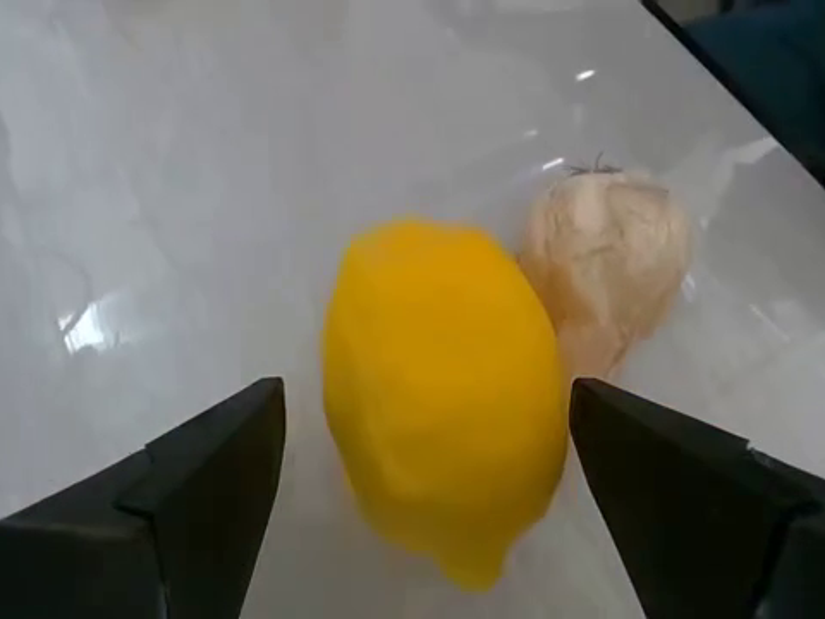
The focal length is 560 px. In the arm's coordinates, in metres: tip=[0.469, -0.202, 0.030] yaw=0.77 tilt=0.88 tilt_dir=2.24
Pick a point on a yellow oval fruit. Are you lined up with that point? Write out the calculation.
Yellow oval fruit: at (449, 406)
Going straight down, the gripper lands at: (434, 412)
Offset right in the picture ≈ -0.003 m
Offset up in the picture ≈ -0.007 m
Picture right, in the arm's axes = (cos(yaw), sin(yaw)) = (cos(0.77), sin(0.77)) = (0.718, 0.696)
Picture up, in the arm's axes = (-sin(yaw), cos(yaw)) = (-0.696, 0.718)
Move = offset right * picture right + offset up * picture up = -0.003 * (0.718, 0.696) + (-0.007) * (-0.696, 0.718) = (0.003, -0.007) m
Goal = tip + move = (0.469, -0.202) + (0.003, -0.007) = (0.472, -0.209) m
Distance to move = sqrt(0.003^2 + (-0.007)^2) = 0.008 m
Lined up (within 0.02 m)? 0.008 < 0.02, so yes
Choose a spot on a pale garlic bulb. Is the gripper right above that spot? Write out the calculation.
Pale garlic bulb: at (607, 267)
Going straight down, the gripper lands at: (434, 412)
Offset right in the picture ≈ 0.032 m
Offset up in the picture ≈ 0.025 m
Picture right, in the arm's axes = (cos(yaw), sin(yaw)) = (cos(0.77), sin(0.77)) = (0.718, 0.696)
Picture up, in the arm's axes = (-sin(yaw), cos(yaw)) = (-0.696, 0.718)
Move = offset right * picture right + offset up * picture up = 0.032 * (0.718, 0.696) + 0.025 * (-0.696, 0.718) = (0.006, 0.040) m
Goal = tip + move = (0.469, -0.202) + (0.006, 0.040) = (0.475, -0.162) m
Distance to move = sqrt(0.006^2 + 0.040^2) = 0.040 m
Lined up (within 0.02 m)? 0.040 >= 0.02, so no
